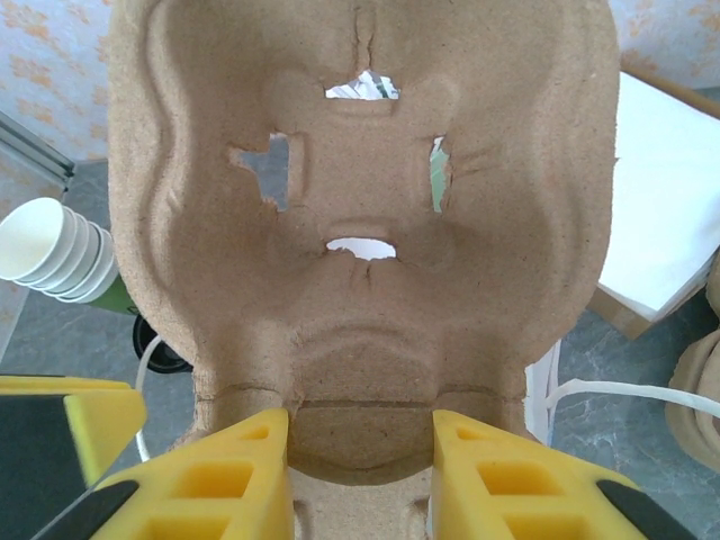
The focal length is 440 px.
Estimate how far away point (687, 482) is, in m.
0.351
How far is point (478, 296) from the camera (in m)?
0.104
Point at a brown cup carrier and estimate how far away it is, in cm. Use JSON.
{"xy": [349, 342], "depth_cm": 9.3}
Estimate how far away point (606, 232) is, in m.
0.089
